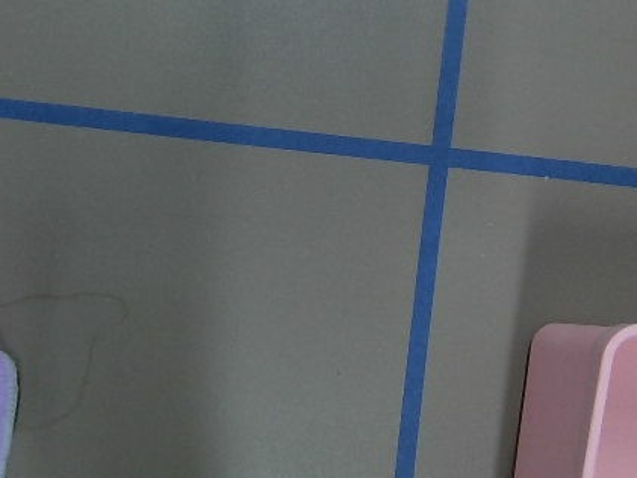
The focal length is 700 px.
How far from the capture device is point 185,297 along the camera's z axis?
1.188 feet

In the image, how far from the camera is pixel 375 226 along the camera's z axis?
36.8cm

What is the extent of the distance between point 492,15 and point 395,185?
4.00 inches

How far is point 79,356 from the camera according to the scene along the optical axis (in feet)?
1.179

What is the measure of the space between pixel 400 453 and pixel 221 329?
11.5 centimetres

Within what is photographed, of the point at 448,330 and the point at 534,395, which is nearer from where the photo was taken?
the point at 534,395

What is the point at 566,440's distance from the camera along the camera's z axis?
292 mm

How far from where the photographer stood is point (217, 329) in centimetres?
36.3

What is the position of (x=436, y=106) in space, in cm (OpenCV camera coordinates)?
(6.2, -6.9, 37.1)

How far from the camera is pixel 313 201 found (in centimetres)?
36.7

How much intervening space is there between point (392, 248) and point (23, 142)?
198 mm

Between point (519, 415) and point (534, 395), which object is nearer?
point (534, 395)

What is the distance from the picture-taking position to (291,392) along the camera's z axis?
1.195 feet

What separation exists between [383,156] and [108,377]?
0.184 metres

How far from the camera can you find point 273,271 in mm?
365

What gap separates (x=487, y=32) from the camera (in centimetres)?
37.3

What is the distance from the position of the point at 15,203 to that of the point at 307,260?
0.154 metres

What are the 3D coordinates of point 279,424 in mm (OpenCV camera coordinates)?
(-21, 98, 364)

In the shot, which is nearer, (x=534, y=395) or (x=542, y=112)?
(x=534, y=395)

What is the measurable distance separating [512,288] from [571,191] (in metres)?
0.060

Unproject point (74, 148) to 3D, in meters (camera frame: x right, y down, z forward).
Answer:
(-0.125, -0.046, 0.361)
